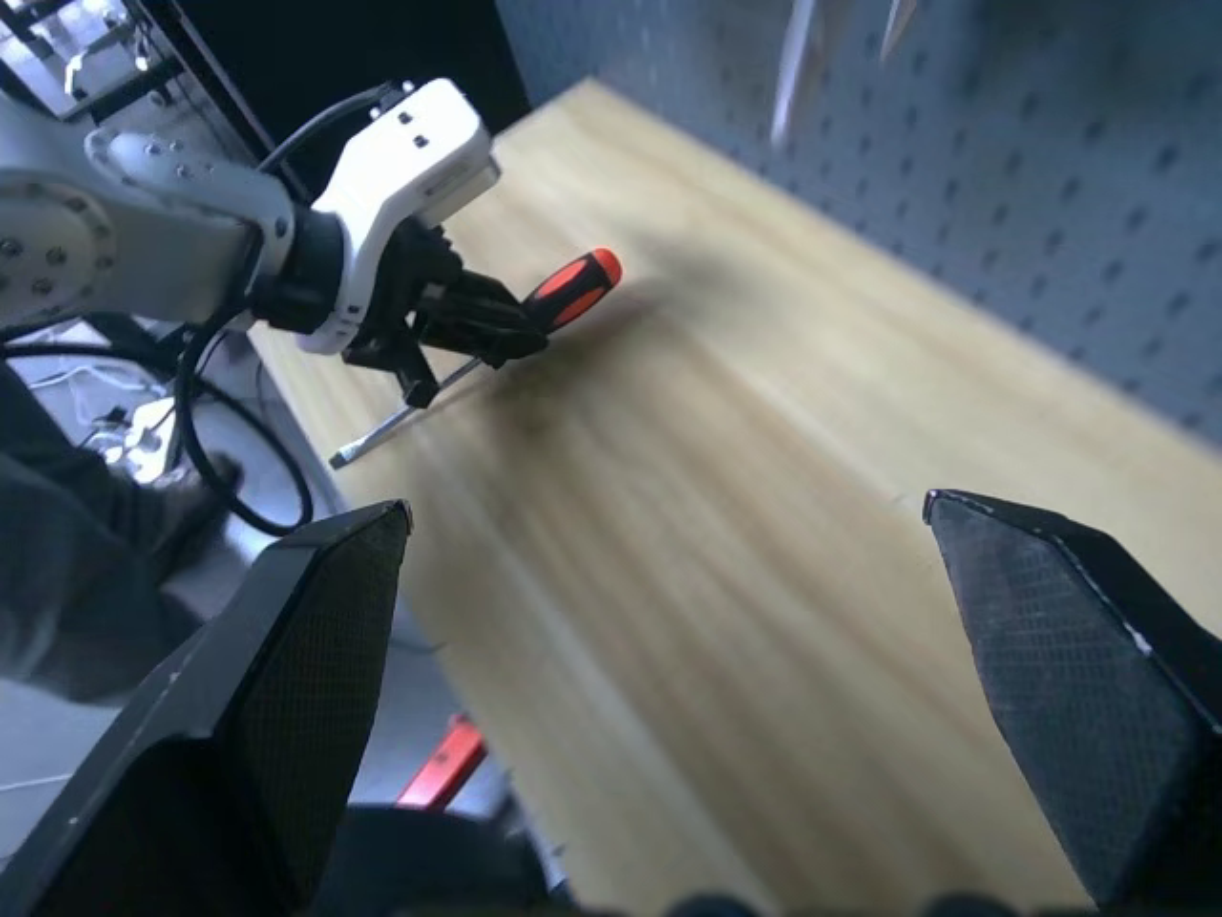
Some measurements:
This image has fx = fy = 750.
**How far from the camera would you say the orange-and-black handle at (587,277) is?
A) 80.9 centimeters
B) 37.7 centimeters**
B)

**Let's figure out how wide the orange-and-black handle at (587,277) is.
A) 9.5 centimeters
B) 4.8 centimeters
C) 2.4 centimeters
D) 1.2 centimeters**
C)

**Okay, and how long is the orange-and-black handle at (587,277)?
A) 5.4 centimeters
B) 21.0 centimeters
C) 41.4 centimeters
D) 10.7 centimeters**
A)

